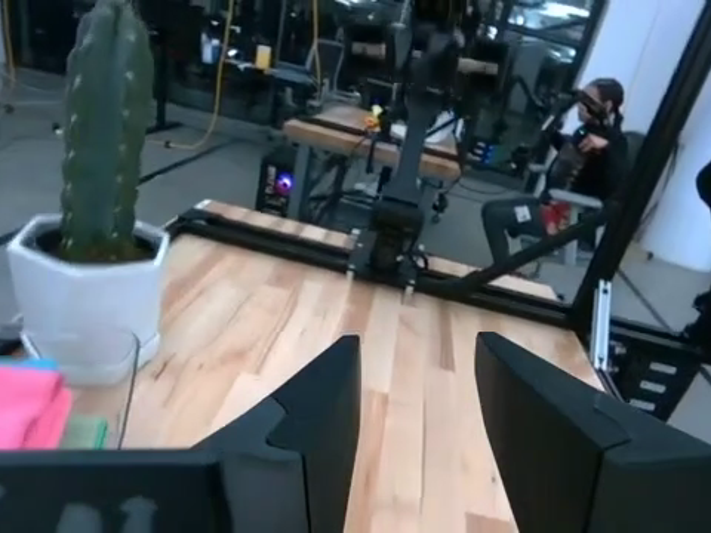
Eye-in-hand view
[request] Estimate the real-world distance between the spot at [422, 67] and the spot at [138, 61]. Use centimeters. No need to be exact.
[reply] 28 cm
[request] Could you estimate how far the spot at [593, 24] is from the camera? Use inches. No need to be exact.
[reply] 149 in
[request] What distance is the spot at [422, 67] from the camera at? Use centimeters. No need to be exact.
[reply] 52 cm
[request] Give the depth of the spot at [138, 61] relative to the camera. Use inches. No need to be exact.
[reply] 16 in
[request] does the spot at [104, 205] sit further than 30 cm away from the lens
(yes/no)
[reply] yes
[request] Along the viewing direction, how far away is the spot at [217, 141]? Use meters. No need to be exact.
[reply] 4.47 m
